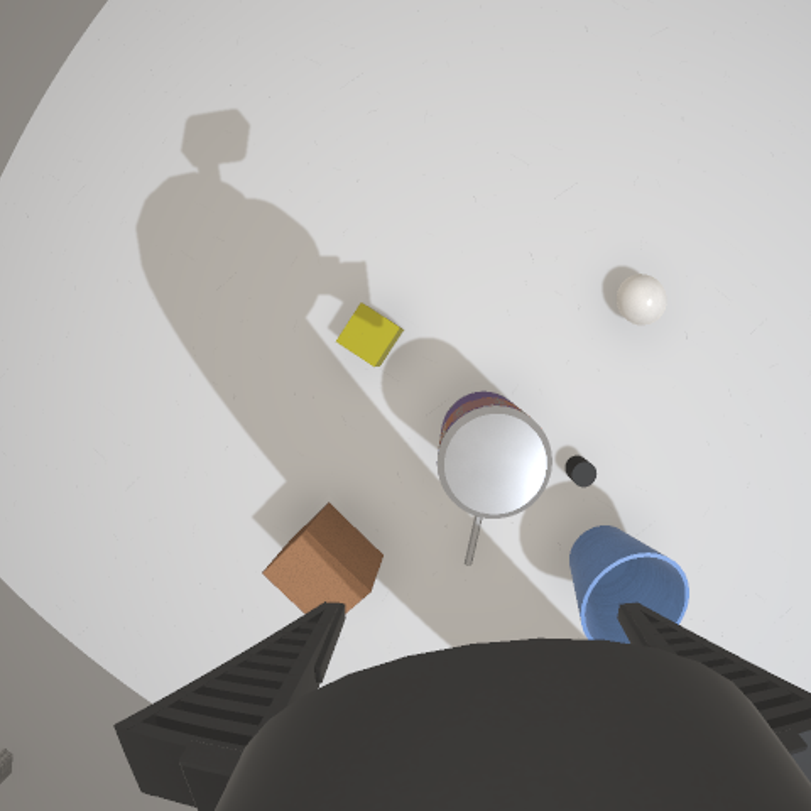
To line up with the can at (492, 457), the gripper must shift right.
Relative to the jaws, the side-to-side position of the cube at (369, 335) is 0.069 m to the left.
The approach depth from the fingertips to the can at (492, 457) is about 0.162 m.
Only counting the approach direction, the cup at (622, 582) is forward of the fingertip plane by 0.265 m.
The side offset from the fingertips to the box at (325, 563) works out to 0.096 m to the left.
To line up with the cup at (622, 582), the gripper must shift right.
Seen from the wrist camera, the cap at (580, 470) is offset from the fingertips by 0.090 m to the right.
